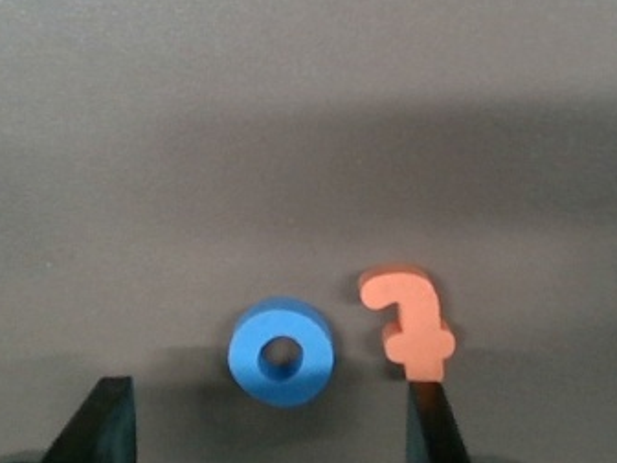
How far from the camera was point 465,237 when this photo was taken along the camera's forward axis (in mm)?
173

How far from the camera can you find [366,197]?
0.171m

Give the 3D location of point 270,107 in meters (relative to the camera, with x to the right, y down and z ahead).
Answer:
(-0.009, -0.029, 0.166)

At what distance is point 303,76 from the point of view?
164 millimetres

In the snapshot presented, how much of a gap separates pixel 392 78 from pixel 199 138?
1.88 inches

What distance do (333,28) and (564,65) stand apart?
0.055 metres

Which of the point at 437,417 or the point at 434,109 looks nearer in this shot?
the point at 437,417

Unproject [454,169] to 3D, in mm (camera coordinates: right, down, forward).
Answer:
(35, -15, 169)

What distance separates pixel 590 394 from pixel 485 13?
9.9 centimetres

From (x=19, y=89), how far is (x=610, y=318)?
0.154 m

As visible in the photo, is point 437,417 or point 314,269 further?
point 314,269

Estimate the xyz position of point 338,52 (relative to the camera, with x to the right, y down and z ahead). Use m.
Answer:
(0.007, -0.042, 0.162)

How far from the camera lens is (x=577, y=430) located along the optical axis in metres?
0.186

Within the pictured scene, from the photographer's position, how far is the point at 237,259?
0.578 feet

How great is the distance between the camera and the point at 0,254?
0.177 metres

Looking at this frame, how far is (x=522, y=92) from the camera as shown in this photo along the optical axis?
0.537ft

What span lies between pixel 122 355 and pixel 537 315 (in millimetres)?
104

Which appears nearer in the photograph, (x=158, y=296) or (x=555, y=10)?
(x=555, y=10)

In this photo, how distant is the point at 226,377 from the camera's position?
0.605ft

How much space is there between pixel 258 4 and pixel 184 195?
0.160ft

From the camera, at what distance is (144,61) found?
0.164m
